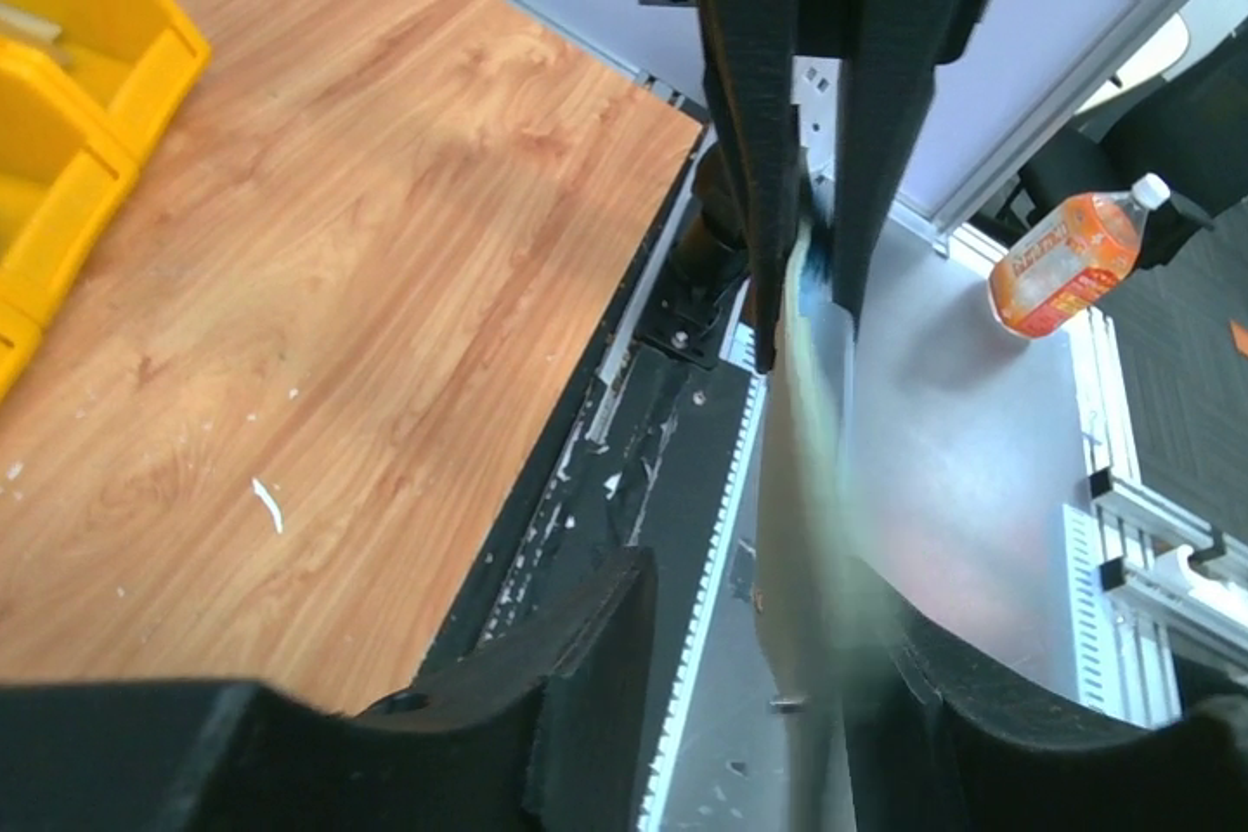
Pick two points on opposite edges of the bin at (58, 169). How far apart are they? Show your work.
Actual size ≈ 12.7 cm
Edge pixels: (58, 68), (58, 307)
Apparent size = 307 − 68 = 239 px
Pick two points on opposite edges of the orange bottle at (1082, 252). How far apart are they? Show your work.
Actual size ≈ 9.9 cm
Edge pixels: (1048, 213), (1112, 286)
Apparent size = √((1112 − 1048)² + (286 − 213)²) = 97 px
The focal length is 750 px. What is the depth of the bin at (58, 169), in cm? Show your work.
Depth = focal length × actual size / apparent size = 750 × 12.7 / 239 = 39.9 cm
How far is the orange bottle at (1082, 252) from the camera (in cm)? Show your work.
Depth = focal length × actual size / apparent size = 750 × 9.9 / 97 = 76.5 cm
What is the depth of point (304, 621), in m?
0.37
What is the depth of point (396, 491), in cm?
42.2
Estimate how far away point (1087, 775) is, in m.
0.04
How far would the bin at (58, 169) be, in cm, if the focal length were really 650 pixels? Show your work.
Depth = focal length × actual size / apparent size = 650 × 12.7 / 239 = 34.5 cm
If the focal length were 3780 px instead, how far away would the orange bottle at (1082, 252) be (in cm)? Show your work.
Depth = focal length × actual size / apparent size = 3780 × 9.9 / 97 = 385.8 cm
